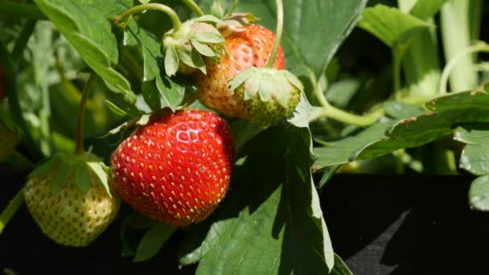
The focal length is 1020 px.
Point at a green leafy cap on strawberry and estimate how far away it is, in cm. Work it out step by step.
Pixel: (74, 170)
Opposite edges: (32, 171), (106, 173)
Size in the image = √((106 − 32)² + (173 − 171)²) = 74 px
Actual size ≈ 2.0 cm
Distance from the camera = focal length × actual size / size in the image = 1020 × 2.0 / 74 = 27.6 cm
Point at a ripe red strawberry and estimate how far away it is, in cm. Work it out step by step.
Pixel: (175, 166)
Opposite edges: (122, 197), (232, 136)
Size in the image = √((232 − 122)² + (197 − 136)²) = 126 px
Actual size ≈ 3.2 cm
Distance from the camera = focal length × actual size / size in the image = 1020 × 3.2 / 126 = 25.9 cm
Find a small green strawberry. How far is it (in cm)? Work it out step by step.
Pixel: (71, 199)
Opposite edges: (51, 158), (92, 240)
Size in the image = √((92 − 51)² + (240 − 158)²) = 92 px
Actual size ≈ 2.5 cm
Distance from the camera = focal length × actual size / size in the image = 1020 × 2.5 / 92 = 27.7 cm
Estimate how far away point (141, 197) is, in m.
0.265
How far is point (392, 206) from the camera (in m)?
0.264
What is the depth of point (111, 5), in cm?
25.7
